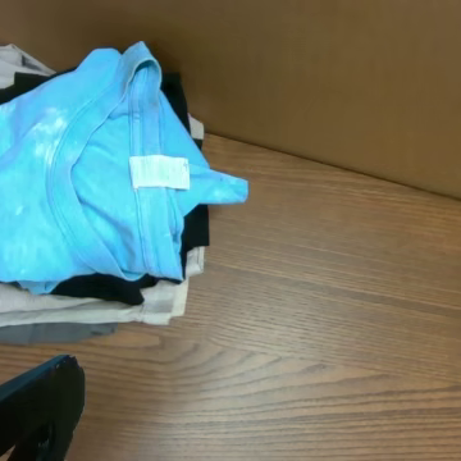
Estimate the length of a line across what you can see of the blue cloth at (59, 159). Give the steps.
Actual size: about 15.7 cm
Endpoints: (26, 94), (118, 275)
Apparent size = sqrt((118 - 26)^2 + (275 - 94)^2) = 203 px
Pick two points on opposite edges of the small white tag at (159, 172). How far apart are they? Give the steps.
Actual size: about 4.6 cm
Endpoints: (131, 172), (188, 172)
Apparent size = 188 - 131 = 57 px
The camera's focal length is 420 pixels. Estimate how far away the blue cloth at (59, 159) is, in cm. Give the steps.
Distance from the camera = focal length * actual size / apparent size = 420 * 15.7 / 203 = 32.5 cm
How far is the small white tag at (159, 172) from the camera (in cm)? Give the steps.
Distance from the camera = focal length * actual size / apparent size = 420 * 4.6 / 57 = 33.9 cm
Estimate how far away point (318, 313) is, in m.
0.494
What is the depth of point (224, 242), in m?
0.489
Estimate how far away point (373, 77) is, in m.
0.388
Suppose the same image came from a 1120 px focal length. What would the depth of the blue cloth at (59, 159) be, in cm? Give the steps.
Distance from the camera = focal length * actual size / apparent size = 1120 * 15.7 / 203 = 86.6 cm
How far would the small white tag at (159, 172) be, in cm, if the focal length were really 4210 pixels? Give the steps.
Distance from the camera = focal length * actual size / apparent size = 4210 * 4.6 / 57 = 339.8 cm
